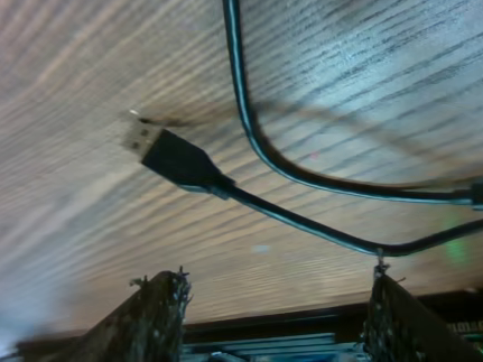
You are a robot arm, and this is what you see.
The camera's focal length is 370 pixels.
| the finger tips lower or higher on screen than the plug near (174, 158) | lower |
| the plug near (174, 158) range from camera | 5 inches |
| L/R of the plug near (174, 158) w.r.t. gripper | left |
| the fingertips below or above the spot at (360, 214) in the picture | below |
